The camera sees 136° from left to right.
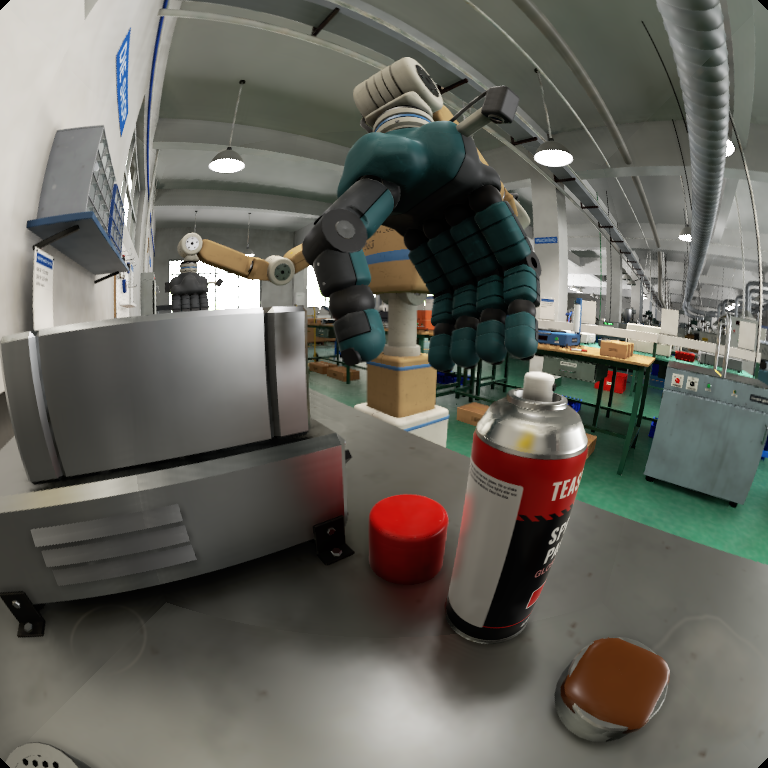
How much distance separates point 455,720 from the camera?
10.6 cm

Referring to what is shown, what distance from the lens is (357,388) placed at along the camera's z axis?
13.887 ft

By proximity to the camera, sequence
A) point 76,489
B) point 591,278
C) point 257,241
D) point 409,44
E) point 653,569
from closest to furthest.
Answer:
point 76,489 → point 653,569 → point 409,44 → point 257,241 → point 591,278

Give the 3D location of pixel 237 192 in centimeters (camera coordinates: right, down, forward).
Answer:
(-345.4, -451.5, 614.4)

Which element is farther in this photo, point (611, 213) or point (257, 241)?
point (257, 241)

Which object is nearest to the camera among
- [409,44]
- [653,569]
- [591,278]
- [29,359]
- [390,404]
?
[29,359]

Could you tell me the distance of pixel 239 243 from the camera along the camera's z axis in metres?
9.513

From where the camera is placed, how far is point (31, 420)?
114 mm

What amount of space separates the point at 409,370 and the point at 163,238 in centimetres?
1085.1

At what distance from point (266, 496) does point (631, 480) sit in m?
2.403

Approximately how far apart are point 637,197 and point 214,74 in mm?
7958

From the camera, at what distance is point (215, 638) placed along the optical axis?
0.152m

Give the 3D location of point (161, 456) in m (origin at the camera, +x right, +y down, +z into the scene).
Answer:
(-0.149, 0.049, 0.178)

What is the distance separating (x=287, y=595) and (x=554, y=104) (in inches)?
201.55

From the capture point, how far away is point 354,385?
173.16 inches

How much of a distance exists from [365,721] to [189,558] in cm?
16.0

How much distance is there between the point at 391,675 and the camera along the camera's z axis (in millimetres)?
141

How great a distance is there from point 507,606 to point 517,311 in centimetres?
20.0

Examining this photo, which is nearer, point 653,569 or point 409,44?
point 653,569

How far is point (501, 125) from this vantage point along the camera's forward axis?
2.506m

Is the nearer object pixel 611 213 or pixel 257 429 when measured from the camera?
pixel 257 429

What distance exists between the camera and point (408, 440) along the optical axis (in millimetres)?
522

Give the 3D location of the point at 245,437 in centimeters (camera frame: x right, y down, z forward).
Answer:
(-10.0, 3.8, 21.6)
